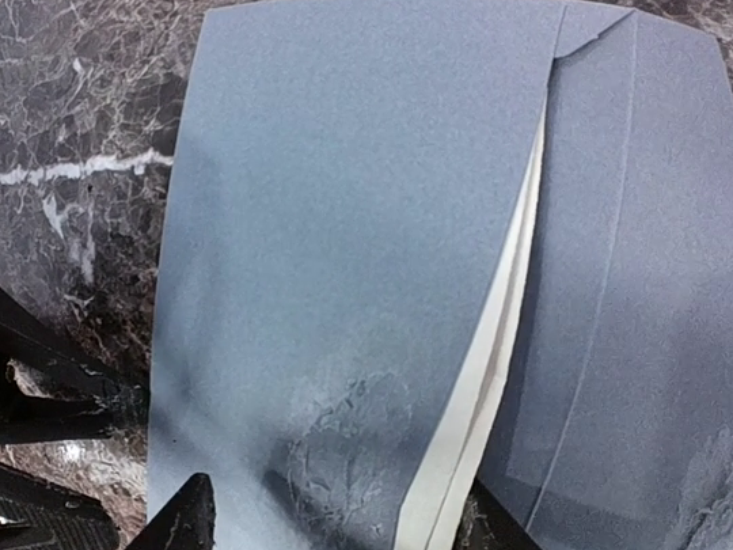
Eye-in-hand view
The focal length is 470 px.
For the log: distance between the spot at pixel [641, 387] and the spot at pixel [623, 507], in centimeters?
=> 2.8
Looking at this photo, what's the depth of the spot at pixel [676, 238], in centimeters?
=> 7.8
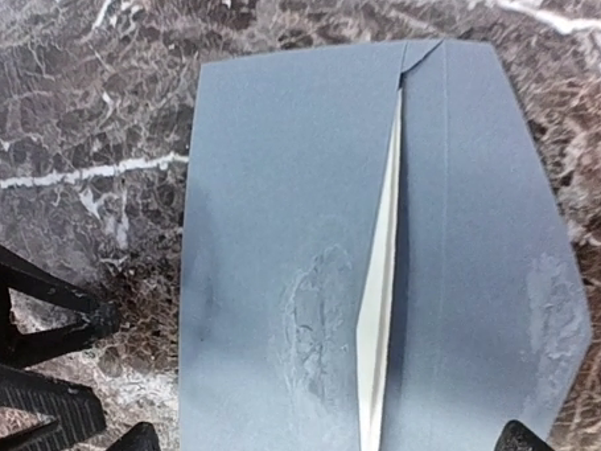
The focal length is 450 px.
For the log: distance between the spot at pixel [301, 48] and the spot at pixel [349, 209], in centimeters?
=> 7.5
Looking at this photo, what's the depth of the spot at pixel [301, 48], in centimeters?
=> 18.5
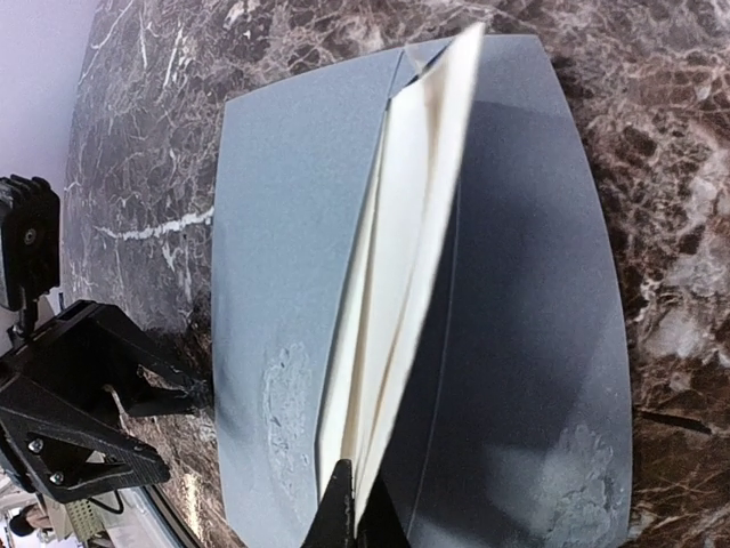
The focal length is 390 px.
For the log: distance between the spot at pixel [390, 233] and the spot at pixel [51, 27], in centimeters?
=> 68.0
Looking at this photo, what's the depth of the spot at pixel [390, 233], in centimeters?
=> 9.6
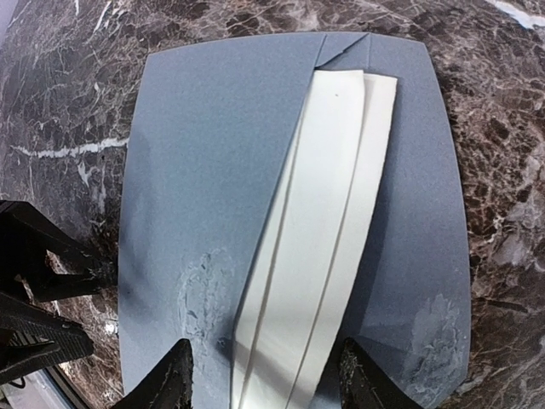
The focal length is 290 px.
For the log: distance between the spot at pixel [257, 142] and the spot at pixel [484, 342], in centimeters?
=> 10.8
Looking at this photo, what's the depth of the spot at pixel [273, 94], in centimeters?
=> 9.8
